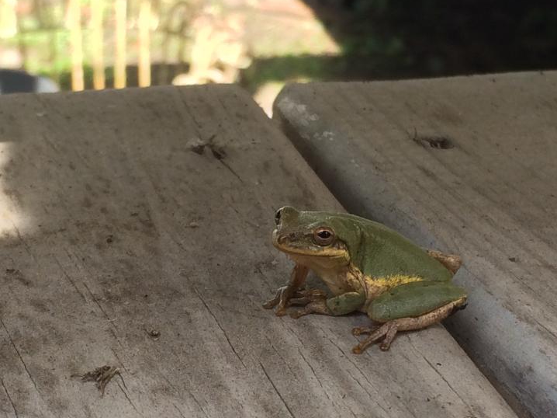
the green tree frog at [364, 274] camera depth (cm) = 25.6
